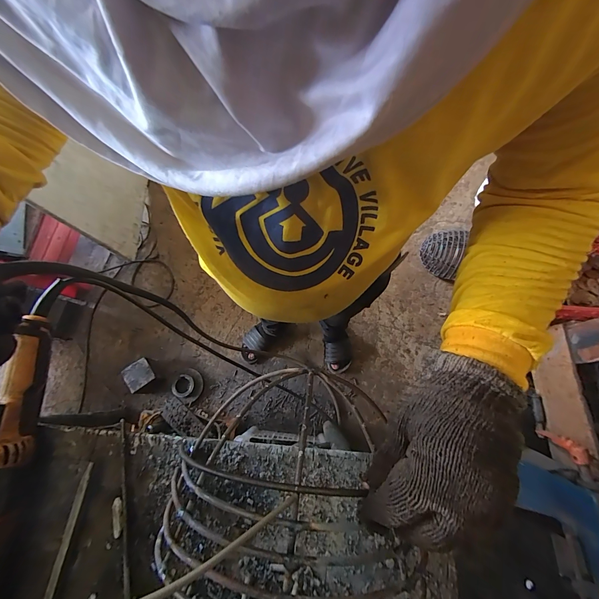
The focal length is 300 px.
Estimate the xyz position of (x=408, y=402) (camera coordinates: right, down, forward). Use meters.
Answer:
(0.083, 0.079, 0.229)

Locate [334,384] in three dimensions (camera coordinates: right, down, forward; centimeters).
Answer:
(3.6, 8.9, 31.2)

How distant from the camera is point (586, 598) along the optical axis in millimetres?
706

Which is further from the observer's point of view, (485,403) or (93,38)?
(485,403)

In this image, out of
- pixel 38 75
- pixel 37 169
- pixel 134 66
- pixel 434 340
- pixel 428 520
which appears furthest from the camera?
pixel 434 340

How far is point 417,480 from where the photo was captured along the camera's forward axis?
19.1cm

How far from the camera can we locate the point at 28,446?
313 millimetres

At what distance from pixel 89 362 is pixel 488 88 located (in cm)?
145.9

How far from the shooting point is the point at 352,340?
1246mm

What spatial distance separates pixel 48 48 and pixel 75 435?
0.36m

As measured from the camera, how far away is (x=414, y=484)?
191 millimetres

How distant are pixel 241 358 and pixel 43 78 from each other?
1.09 metres

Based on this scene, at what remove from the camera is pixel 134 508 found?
319mm

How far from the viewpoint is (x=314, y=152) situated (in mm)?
167

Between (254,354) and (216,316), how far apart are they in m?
0.24

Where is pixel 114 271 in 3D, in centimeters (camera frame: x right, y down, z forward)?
(-82.6, -12.4, 134.1)

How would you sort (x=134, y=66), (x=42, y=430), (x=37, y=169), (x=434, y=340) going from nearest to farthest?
(x=134, y=66)
(x=37, y=169)
(x=42, y=430)
(x=434, y=340)

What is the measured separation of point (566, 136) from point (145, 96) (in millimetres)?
269

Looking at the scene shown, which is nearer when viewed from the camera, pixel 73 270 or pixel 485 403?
pixel 485 403

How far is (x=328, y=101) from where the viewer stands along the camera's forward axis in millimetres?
155

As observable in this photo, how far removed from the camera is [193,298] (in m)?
1.33

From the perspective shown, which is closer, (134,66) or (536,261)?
(134,66)

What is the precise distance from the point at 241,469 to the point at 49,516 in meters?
0.21
